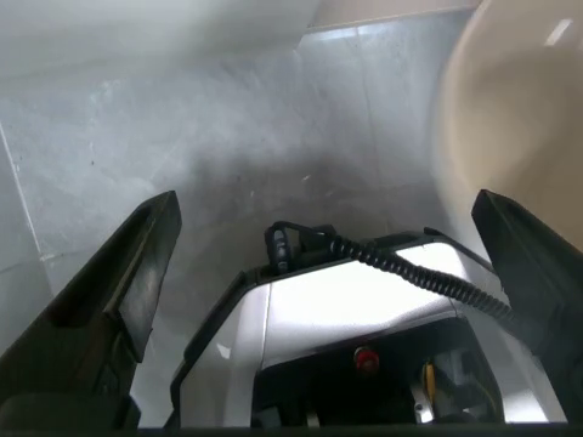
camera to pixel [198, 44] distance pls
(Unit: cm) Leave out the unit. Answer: 45.1
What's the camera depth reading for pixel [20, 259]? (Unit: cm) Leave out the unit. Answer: 58.2
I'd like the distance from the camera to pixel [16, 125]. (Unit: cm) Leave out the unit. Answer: 60.1
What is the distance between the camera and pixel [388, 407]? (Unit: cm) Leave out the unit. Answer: 47.3
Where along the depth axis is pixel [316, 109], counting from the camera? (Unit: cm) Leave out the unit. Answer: 65.3
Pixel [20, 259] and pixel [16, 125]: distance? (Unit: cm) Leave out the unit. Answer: 20.3
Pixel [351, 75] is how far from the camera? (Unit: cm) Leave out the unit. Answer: 65.2
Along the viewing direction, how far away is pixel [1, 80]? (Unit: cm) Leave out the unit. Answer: 40.8
